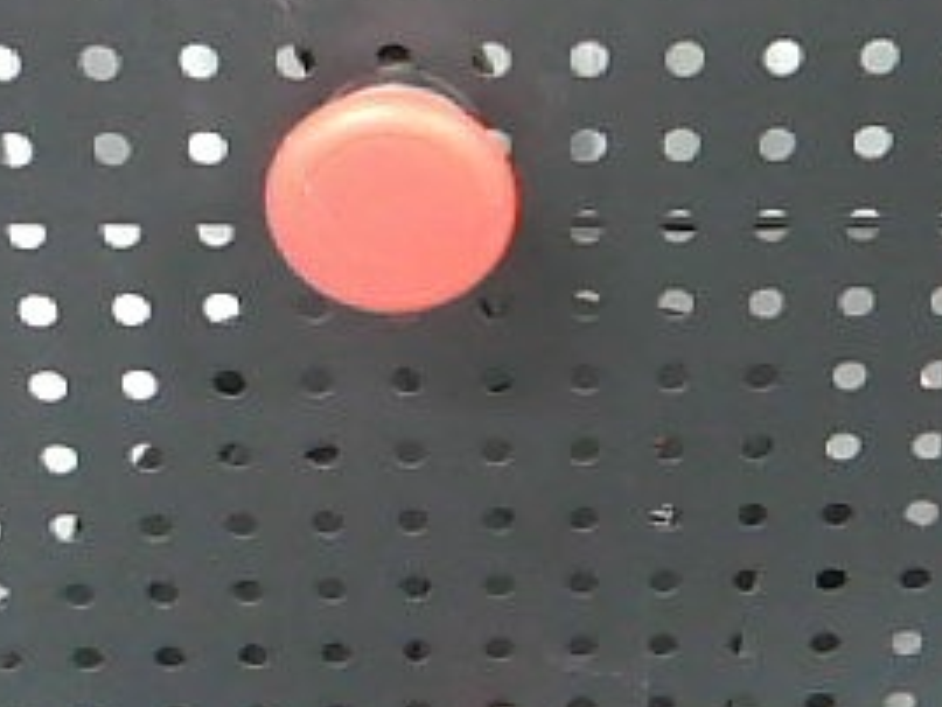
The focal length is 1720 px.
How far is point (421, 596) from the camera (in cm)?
32.8
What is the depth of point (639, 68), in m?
0.28
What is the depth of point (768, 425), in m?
0.31
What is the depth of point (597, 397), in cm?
30.8
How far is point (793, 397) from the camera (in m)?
0.31
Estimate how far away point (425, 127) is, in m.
0.26
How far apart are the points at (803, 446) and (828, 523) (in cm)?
1.9
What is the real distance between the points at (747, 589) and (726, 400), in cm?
4.6
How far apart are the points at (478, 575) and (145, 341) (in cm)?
7.8
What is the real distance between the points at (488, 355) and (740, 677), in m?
0.09
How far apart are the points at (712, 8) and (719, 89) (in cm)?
1.4
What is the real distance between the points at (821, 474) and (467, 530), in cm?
6.6
